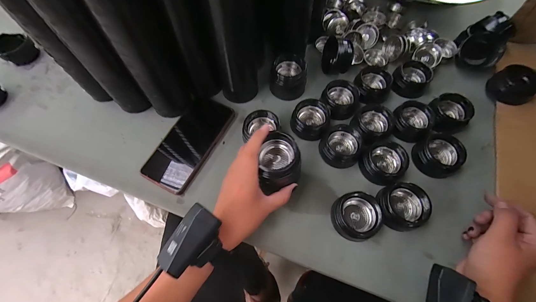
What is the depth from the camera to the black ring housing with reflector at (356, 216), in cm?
32.6
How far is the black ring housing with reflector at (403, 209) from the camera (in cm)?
33.0
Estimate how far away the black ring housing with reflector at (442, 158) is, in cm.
35.9
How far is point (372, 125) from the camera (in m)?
0.368
